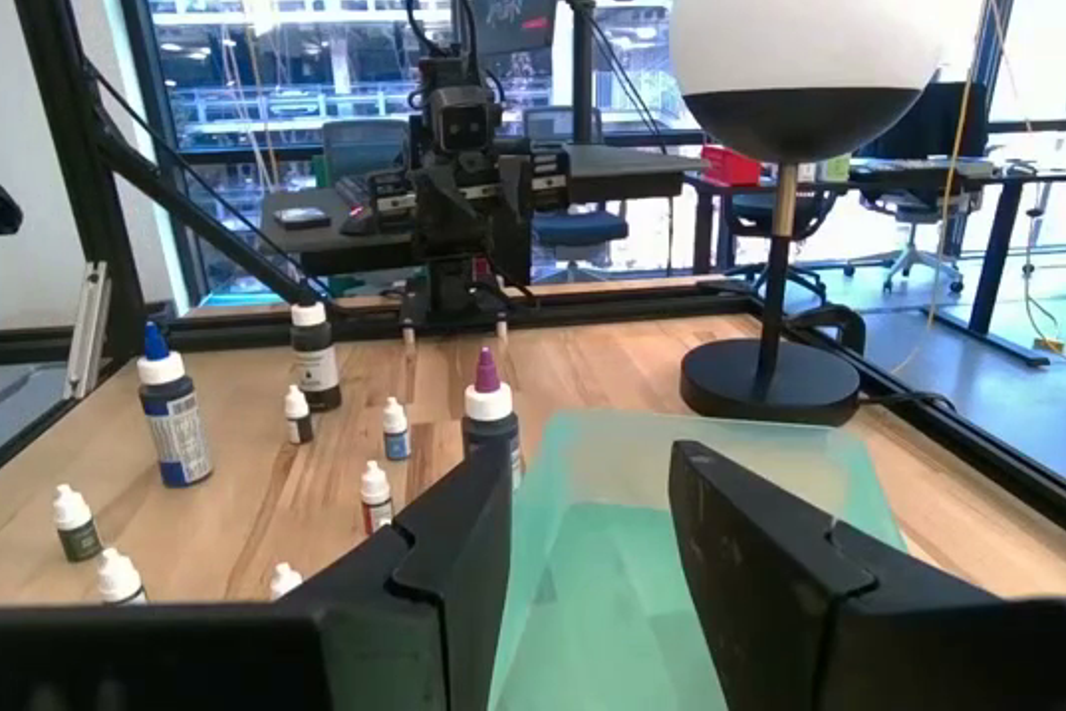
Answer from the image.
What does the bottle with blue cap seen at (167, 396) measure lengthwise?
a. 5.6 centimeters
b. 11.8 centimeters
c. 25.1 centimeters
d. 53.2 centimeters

b. 11.8 centimeters

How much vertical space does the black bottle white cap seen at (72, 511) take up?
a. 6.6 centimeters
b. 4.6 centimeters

b. 4.6 centimeters

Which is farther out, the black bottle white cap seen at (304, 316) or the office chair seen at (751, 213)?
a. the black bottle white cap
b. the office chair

b. the office chair

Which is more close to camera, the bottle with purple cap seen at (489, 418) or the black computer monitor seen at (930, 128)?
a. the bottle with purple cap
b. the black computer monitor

a. the bottle with purple cap

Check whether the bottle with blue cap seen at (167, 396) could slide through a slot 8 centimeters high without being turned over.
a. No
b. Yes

a. No

